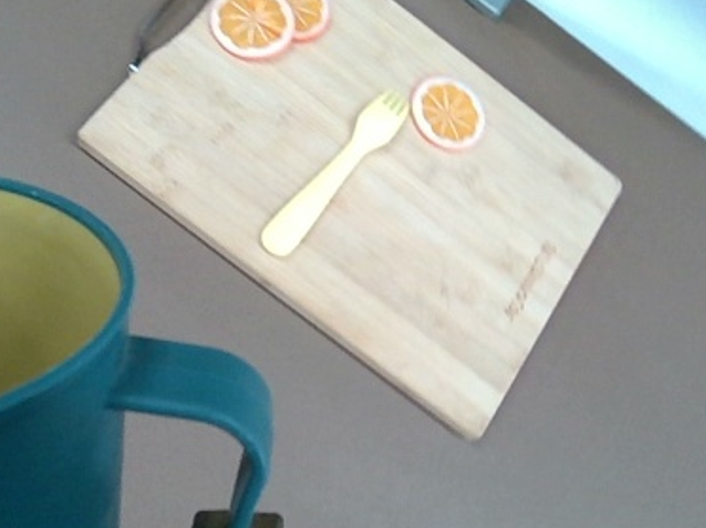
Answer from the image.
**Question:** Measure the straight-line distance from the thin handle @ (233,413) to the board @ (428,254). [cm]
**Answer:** 41 cm

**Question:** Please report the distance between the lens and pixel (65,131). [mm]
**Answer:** 473 mm

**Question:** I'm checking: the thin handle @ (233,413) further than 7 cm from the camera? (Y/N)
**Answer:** Y

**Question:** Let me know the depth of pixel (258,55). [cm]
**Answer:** 51 cm

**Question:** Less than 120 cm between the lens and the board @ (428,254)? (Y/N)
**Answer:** Y

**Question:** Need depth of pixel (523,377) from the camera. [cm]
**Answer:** 53 cm

